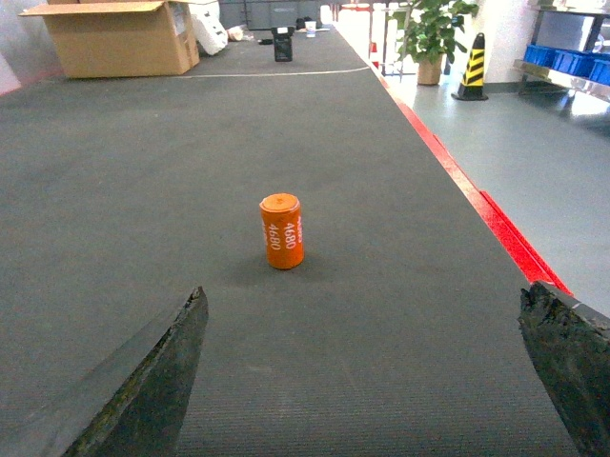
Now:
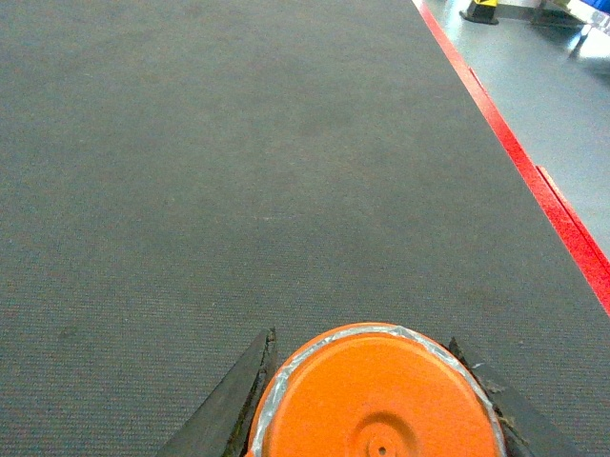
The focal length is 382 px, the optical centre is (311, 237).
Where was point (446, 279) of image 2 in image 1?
[407, 261]
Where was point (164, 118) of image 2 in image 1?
[214, 192]
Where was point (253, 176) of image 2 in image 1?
hidden
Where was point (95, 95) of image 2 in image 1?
[168, 184]
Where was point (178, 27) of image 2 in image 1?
[217, 136]
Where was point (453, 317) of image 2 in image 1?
[410, 280]
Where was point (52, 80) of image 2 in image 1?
[139, 179]
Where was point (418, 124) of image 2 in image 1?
[392, 175]
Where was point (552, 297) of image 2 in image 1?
[482, 265]
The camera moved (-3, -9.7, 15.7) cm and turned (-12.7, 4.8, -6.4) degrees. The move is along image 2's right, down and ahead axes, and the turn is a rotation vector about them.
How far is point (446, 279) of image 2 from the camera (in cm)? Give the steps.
Match in image 1: (407, 261)
Lens distortion: small
Without the rotation = (407, 261) rotated by (12.7, -4.8, 6.4) degrees = (376, 185)
Parallax in y = 185 - 279 = -94 px
Pixels from centre = 185 - 237 = -52 px
Depth = (focal length · move down - pixels from centre · move ahead) / parallax = (382 · (-9.7) - (-52) · 15.7) / (-94) = (-3705.4 - (-816.4)) / (-94) = -2889 / (-94) = 30.7 cm
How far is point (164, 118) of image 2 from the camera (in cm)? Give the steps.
Match in image 1: (214, 192)
Lens distortion: small
Without the rotation = (214, 192) rotated by (12.7, -4.8, 6.4) degrees = (184, 86)
Parallax in y = 86 - 118 = -32 px
Pixels from centre = 86 - 237 = -151 px
Depth = (focal length · move down - pixels from centre · move ahead) / parallax = (382 · (-9.7) - (-151) · 15.7) / (-32) = (-3705.4 - (-2370.7)) / (-32) = -1334.7 / (-32) = 41.7 cm
